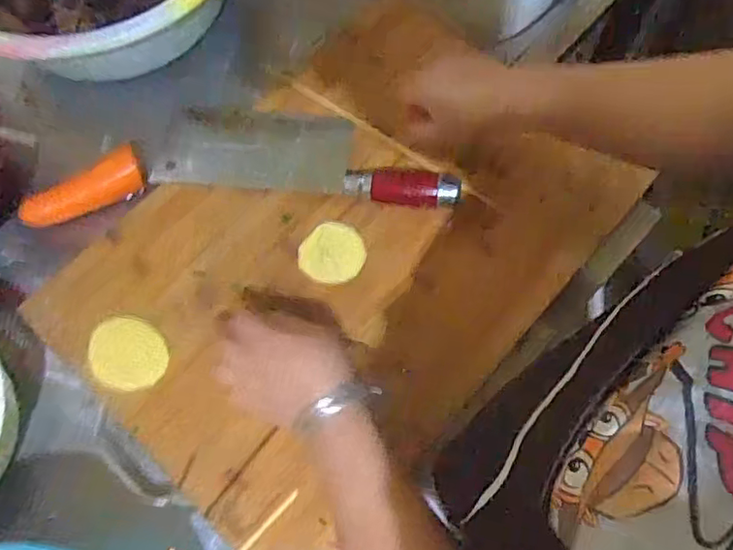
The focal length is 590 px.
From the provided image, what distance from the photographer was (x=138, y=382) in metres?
0.51

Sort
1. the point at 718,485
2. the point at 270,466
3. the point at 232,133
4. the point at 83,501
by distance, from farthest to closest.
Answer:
the point at 232,133
the point at 83,501
the point at 270,466
the point at 718,485

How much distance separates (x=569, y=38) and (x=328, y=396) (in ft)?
2.36

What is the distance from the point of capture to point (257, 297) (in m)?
0.52

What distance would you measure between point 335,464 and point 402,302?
0.17 meters

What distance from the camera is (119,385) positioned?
51.3 cm

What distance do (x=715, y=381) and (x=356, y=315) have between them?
1.156 ft

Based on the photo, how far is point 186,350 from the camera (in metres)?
0.51

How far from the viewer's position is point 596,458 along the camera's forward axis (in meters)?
0.22

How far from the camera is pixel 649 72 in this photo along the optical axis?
41.3 cm

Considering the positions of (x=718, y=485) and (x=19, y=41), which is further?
(x=19, y=41)

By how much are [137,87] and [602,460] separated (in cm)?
67.3

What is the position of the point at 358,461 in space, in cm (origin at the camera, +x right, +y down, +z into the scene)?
(-0.6, 12.7, 40.0)

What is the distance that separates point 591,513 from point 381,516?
20.1cm

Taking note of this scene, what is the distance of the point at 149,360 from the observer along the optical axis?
51.3 cm

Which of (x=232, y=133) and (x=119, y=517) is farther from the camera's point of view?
(x=232, y=133)

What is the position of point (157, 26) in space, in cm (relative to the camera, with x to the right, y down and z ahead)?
(-20.3, -24.2, 57.1)

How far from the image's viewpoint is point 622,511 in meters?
0.19

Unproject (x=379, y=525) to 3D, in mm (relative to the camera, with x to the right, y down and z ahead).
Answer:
(8, 160, 375)

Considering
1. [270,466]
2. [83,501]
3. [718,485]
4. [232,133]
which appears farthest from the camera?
[232,133]

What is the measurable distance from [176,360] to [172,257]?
102 mm

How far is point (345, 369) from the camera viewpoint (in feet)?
1.40

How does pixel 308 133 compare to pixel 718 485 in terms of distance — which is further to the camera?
pixel 308 133
